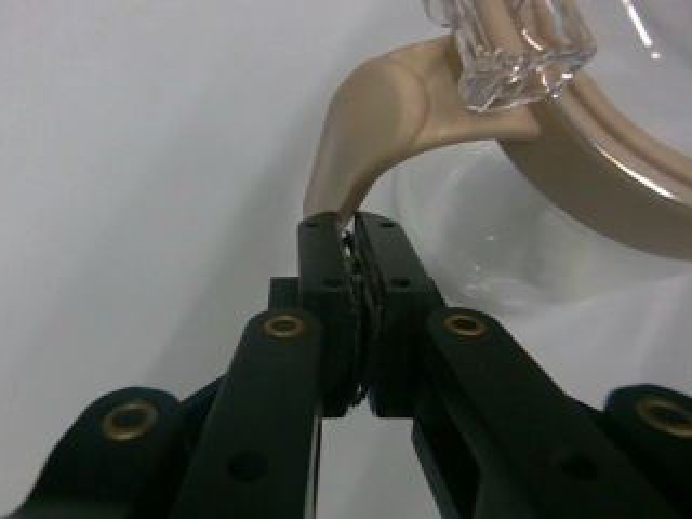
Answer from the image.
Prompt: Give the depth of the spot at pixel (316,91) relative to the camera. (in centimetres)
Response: 17 centimetres.

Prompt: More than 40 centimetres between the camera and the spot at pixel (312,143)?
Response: No.

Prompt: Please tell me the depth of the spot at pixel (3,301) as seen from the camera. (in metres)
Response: 0.14 metres.

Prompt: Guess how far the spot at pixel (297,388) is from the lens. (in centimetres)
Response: 6 centimetres.

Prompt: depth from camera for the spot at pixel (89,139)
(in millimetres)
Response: 158 millimetres.

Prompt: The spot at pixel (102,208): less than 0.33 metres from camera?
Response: Yes.

